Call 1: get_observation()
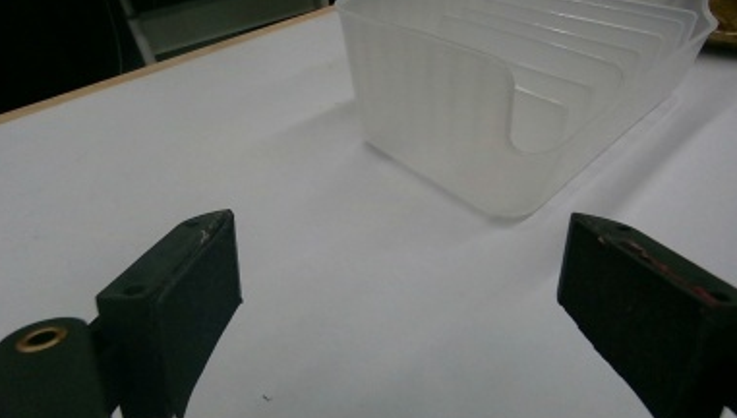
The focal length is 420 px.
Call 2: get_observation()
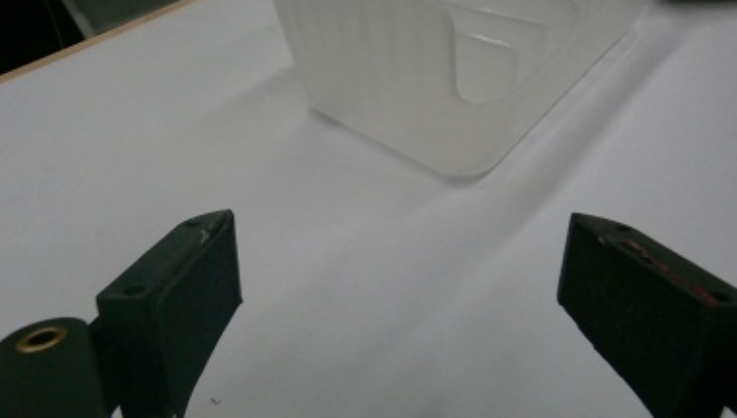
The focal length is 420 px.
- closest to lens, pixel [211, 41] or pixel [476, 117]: pixel [476, 117]
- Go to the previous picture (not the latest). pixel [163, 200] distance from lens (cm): 26.2
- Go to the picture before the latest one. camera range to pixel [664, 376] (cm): 7.3
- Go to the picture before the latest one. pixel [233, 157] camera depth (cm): 29.1
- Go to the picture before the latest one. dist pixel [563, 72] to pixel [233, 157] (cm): 24.7
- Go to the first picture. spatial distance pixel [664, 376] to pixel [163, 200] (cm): 26.4
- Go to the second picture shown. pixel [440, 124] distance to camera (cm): 19.8
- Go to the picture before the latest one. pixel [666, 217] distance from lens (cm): 23.1
